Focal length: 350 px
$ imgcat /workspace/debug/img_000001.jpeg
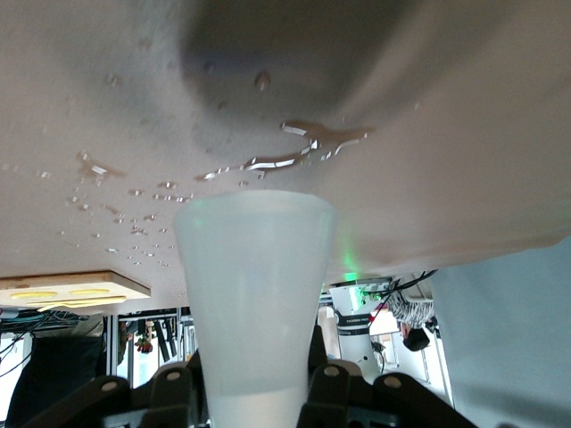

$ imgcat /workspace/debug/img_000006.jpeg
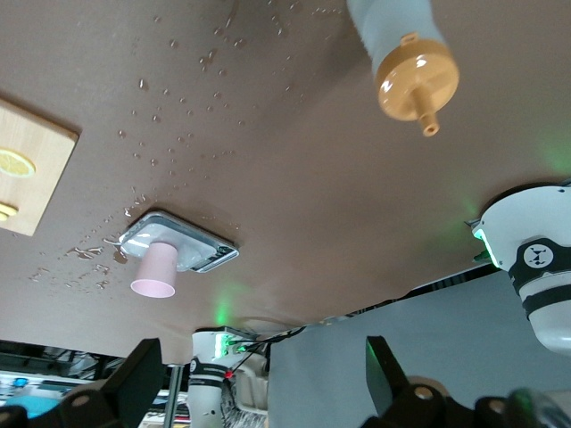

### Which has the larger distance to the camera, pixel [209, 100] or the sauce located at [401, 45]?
Of the two, pixel [209, 100] and the sauce located at [401, 45], the farther is pixel [209, 100].

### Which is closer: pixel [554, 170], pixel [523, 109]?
Of pixel [554, 170] and pixel [523, 109], the one in front from the camera's view is pixel [523, 109].

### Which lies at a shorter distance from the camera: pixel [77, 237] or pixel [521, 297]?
Measured from the camera, the closer of pixel [77, 237] and pixel [521, 297] is pixel [521, 297].

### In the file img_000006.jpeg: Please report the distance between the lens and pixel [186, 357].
Pixel [186, 357] appears at a camera distance of 1.602 m.

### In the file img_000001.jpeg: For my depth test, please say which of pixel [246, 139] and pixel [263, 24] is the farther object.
Of pixel [246, 139] and pixel [263, 24], the more distant from the viewpoint is pixel [246, 139].

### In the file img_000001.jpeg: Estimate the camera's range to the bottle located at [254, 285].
The bottle located at [254, 285] appears at a camera distance of 0.124 m.

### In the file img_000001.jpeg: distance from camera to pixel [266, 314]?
Pixel [266, 314] has a depth from the camera of 0.124 m.

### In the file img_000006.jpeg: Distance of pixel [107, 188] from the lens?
The camera sees pixel [107, 188] at a depth of 0.579 m.

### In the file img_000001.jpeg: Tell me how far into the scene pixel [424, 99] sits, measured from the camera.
The camera sees pixel [424, 99] at a depth of 0.154 m.

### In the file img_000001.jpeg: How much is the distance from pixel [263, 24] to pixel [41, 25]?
Between pixel [263, 24] and pixel [41, 25], the distance is 0.063 m.

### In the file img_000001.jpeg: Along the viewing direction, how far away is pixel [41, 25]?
From the lens, pixel [41, 25] is about 0.097 m away.

